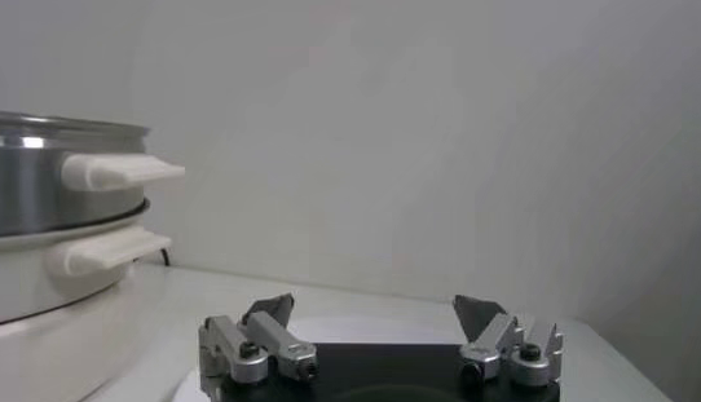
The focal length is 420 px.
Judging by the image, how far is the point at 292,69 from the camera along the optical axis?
0.612 metres

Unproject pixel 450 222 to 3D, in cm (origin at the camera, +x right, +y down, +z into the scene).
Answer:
(14.5, 3.2, 61.0)

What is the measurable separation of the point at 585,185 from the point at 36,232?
609 millimetres

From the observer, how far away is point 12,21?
2.165 ft

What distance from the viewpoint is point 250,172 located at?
25.21 inches

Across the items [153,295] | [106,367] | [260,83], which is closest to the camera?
[106,367]

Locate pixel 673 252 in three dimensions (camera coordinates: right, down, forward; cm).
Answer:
(44.7, 7.2, 57.6)

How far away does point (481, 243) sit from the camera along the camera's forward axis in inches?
23.96

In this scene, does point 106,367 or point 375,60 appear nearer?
point 106,367

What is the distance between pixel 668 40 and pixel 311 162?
0.501m

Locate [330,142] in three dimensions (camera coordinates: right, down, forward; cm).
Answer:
(-2.9, -8.5, 61.8)

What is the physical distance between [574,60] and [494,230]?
25.2 centimetres

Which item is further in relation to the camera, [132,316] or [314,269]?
[314,269]

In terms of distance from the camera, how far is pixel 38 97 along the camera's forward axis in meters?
0.671

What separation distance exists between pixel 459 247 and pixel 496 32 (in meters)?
0.300

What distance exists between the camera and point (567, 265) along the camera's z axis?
1.959 feet

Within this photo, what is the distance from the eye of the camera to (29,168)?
25.7 centimetres

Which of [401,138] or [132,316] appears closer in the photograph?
[132,316]

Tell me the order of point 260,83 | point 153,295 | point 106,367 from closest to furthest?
point 106,367, point 153,295, point 260,83

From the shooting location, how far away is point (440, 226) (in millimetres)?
613

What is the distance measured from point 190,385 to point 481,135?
46.7 centimetres

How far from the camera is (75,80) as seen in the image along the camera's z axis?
25.94 inches

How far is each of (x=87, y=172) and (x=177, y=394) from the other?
169 millimetres
